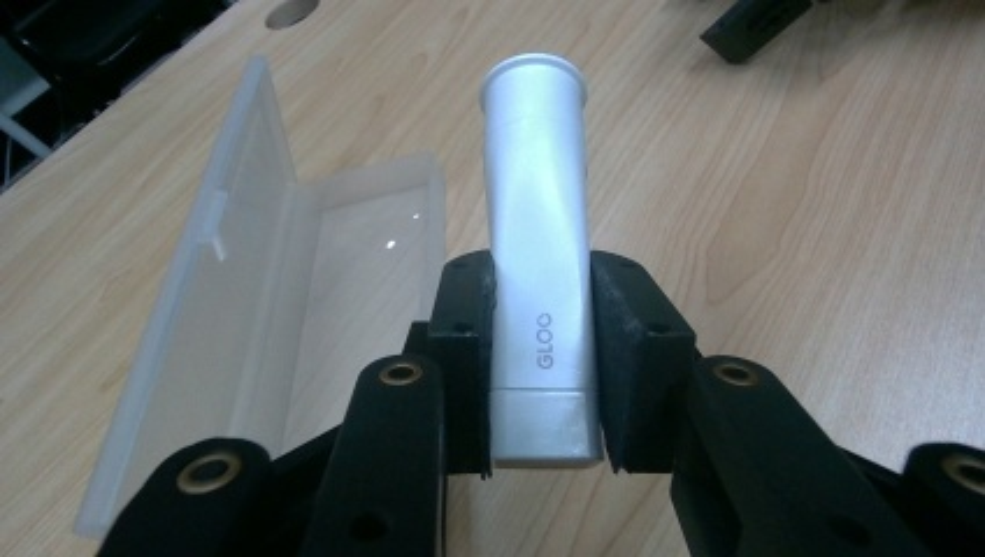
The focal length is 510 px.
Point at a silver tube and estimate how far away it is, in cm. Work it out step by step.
Position in the image: (535, 233)
Edge pixels: (494, 261), (589, 259)
Span in pixels = sqrt((589 - 494)^2 + (261 - 259)^2) = 95 px
Actual span ≈ 1.9 cm
Depth = focal length * actual span / span in pixels = 510 * 1.9 / 95 = 10.2 cm
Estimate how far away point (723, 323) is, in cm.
17.7
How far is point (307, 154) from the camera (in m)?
0.296
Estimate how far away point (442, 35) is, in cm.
32.8
